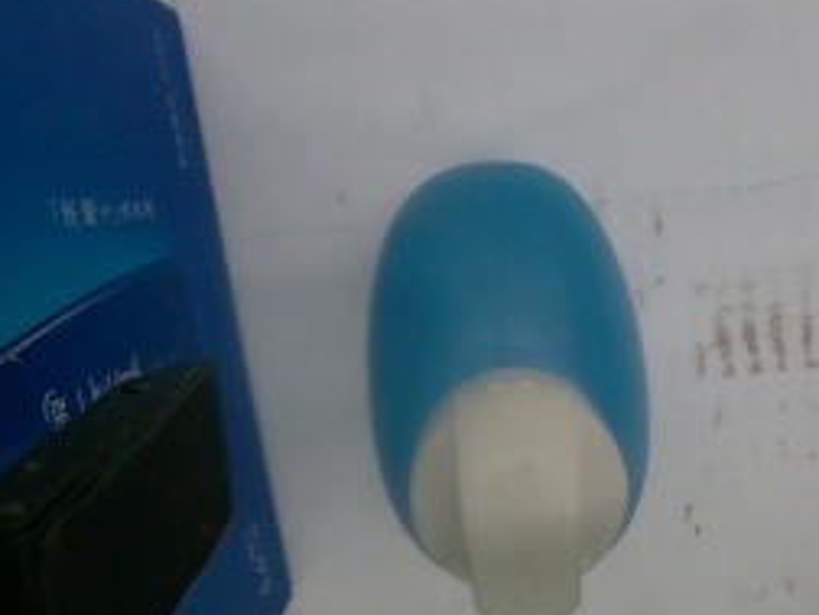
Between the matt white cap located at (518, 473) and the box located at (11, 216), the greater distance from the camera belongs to the box.
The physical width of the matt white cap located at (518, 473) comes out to 3.3 centimetres.
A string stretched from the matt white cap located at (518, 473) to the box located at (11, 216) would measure 13.0 centimetres.
